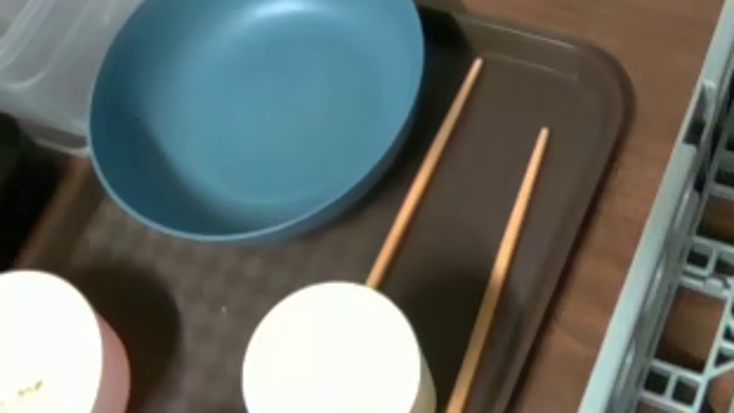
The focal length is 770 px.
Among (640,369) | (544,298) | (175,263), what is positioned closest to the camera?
(640,369)

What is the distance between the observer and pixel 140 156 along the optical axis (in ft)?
1.578

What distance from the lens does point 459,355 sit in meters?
0.390

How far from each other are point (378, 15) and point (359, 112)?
0.192 ft

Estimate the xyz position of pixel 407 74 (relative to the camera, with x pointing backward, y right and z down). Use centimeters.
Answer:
(-44.3, 2.4, -7.5)

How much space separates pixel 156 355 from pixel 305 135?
0.503 feet

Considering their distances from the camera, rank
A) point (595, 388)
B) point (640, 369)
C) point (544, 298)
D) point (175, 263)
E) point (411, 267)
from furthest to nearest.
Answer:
point (175, 263)
point (411, 267)
point (544, 298)
point (640, 369)
point (595, 388)

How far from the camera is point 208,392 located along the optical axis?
0.425 meters

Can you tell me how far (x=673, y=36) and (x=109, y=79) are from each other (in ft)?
1.096

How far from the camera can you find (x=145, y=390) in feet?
1.435

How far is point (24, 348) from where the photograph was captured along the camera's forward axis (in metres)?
0.440

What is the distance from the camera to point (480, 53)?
465 mm

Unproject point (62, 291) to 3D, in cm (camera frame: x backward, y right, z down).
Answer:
(-42.4, -15.9, 4.5)

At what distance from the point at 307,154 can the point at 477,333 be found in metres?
0.155

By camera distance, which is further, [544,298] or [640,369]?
[544,298]

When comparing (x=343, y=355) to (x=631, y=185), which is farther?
(x=631, y=185)

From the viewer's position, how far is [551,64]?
0.447m

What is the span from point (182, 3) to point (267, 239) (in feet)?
0.571

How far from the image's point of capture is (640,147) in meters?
0.411

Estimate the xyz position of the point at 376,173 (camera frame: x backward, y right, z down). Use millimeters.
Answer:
(-414, 6, -17)

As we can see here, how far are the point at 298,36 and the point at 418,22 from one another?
103 mm

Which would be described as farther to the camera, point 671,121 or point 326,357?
point 671,121

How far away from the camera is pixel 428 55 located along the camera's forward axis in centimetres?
47.5
